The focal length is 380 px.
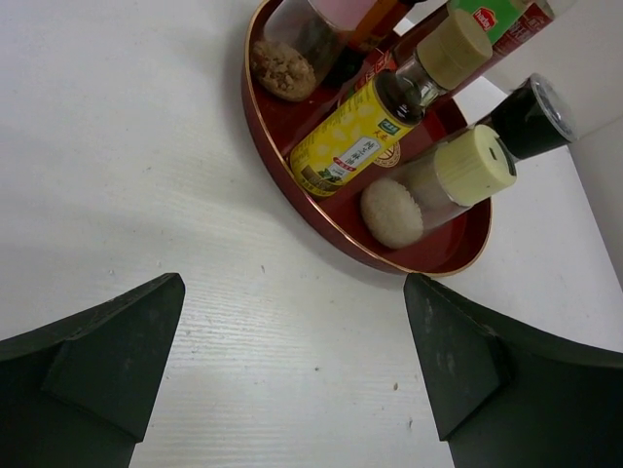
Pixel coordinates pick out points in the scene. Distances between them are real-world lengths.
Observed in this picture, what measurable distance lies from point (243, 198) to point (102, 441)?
185 mm

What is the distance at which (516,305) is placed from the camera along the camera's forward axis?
418 mm

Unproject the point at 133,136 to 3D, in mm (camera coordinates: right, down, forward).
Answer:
(-104, -62, 230)

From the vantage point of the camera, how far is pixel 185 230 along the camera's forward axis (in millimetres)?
227

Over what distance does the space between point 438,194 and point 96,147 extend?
0.220 metres

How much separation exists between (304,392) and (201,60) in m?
0.246

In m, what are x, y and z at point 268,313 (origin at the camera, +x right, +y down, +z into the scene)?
(-0.023, 0.046, 0.239)

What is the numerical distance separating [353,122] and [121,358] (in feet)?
0.574

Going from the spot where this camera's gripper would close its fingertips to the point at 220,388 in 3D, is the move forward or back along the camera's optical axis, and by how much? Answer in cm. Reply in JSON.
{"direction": "forward", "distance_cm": 5.6}

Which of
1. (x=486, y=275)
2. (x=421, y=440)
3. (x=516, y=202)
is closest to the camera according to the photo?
(x=421, y=440)

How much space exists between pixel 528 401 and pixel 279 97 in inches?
11.20

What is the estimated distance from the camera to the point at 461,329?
9.6cm

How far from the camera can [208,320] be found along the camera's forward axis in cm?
21.5

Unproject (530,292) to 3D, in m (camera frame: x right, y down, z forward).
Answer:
(0.268, 0.063, 0.446)

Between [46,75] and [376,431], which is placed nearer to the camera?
[46,75]

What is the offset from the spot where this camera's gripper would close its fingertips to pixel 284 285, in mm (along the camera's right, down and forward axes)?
(-8, 14, 104)

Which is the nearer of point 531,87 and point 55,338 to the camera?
point 55,338

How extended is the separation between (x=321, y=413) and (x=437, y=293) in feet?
0.504

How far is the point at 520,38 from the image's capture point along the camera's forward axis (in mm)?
308

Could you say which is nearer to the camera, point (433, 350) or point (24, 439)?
point (24, 439)

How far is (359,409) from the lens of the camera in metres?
0.252

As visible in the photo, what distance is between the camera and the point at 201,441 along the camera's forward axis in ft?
0.625

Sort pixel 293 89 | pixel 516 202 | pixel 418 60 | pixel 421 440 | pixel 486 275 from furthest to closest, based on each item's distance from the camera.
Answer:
1. pixel 516 202
2. pixel 486 275
3. pixel 293 89
4. pixel 421 440
5. pixel 418 60

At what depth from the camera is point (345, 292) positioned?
282 millimetres

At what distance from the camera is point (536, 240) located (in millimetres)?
511

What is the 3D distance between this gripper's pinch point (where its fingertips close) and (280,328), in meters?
0.100

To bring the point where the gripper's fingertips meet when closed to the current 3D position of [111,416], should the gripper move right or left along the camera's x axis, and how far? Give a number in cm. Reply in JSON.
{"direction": "left", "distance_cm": 4.5}
